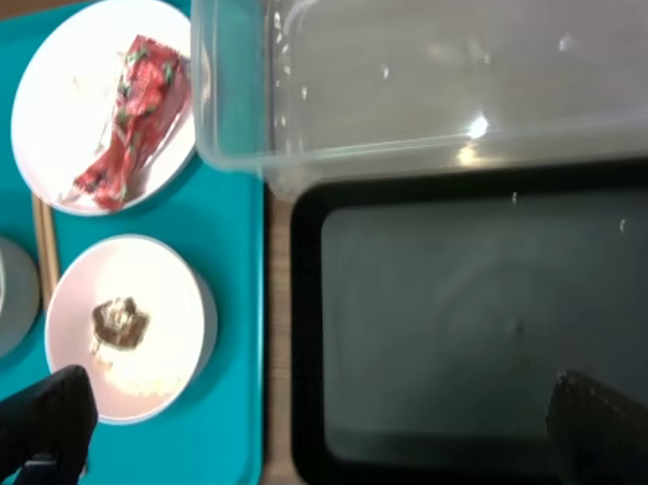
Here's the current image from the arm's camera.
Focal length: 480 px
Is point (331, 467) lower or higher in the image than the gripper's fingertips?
lower
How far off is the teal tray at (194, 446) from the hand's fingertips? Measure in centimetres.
28.5cm
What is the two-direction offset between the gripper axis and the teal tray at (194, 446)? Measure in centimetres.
left by 8.9cm / down by 21.4cm
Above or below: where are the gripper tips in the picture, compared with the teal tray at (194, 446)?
above
